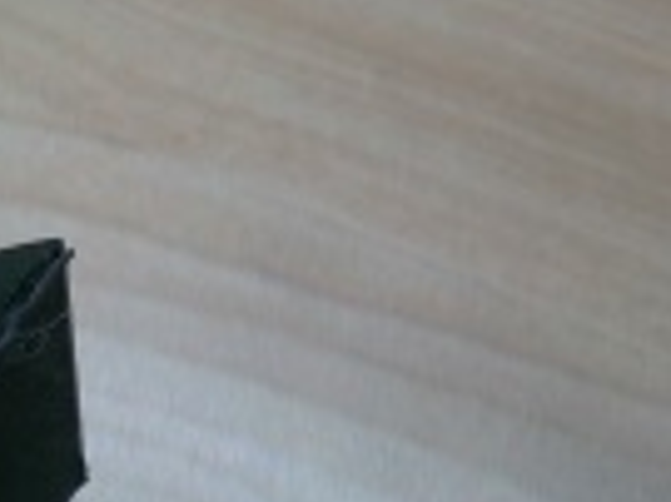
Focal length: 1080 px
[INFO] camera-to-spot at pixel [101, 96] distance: 17.1 cm
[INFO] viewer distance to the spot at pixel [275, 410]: 14.3 cm
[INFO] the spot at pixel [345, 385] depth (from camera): 14.3 cm
